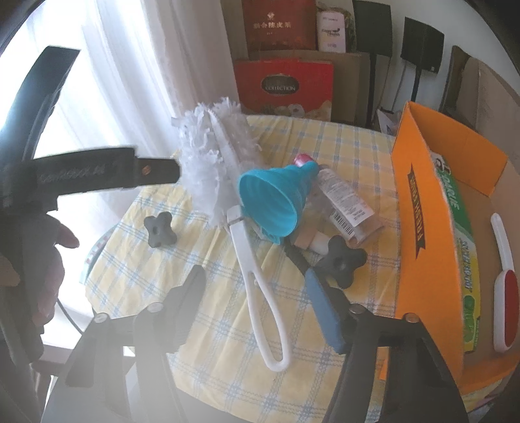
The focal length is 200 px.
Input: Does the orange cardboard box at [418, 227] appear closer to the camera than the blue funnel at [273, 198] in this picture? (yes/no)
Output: yes
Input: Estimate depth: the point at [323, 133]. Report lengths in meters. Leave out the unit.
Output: 0.285
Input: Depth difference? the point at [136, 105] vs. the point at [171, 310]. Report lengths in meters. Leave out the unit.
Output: 0.245
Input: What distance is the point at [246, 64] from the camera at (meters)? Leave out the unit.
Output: 0.473
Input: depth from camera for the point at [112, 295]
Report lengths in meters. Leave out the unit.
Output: 0.172
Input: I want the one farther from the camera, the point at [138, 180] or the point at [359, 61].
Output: point at [359, 61]
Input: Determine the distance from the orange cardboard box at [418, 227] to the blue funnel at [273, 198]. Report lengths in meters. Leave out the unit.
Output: 0.132
